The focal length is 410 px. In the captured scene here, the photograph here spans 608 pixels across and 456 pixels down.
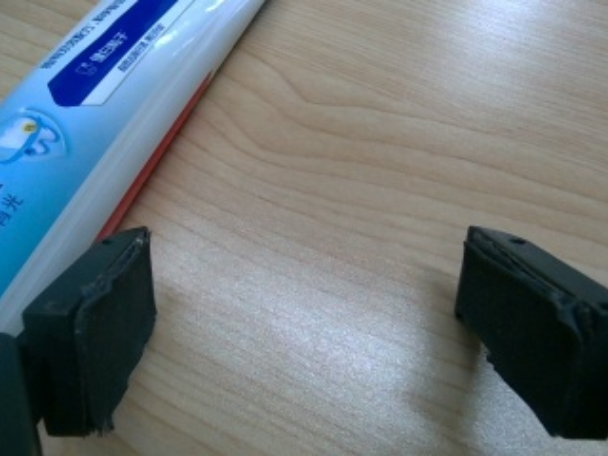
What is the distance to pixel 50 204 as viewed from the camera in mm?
83

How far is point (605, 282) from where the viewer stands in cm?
11.6

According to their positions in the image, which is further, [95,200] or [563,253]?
[563,253]

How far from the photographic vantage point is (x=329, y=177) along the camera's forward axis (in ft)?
0.414

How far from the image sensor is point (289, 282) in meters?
0.110

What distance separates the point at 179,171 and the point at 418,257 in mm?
74

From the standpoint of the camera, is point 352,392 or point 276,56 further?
point 276,56

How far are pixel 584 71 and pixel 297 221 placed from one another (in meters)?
0.121

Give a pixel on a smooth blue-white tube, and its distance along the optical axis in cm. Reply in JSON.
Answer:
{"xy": [10, 179], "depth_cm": 7.9}

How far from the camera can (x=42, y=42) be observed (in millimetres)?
148

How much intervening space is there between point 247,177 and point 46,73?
0.194 ft

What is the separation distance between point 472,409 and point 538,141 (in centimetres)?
8.8

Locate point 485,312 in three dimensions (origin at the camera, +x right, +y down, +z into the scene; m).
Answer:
(0.035, 0.016, 0.083)

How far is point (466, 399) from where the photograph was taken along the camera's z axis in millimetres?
99

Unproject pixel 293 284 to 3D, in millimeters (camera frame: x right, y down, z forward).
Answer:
(-3, 15, 109)

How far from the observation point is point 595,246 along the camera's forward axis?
0.121 m

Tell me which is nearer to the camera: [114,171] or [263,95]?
[114,171]

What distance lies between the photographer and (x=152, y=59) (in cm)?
11.0
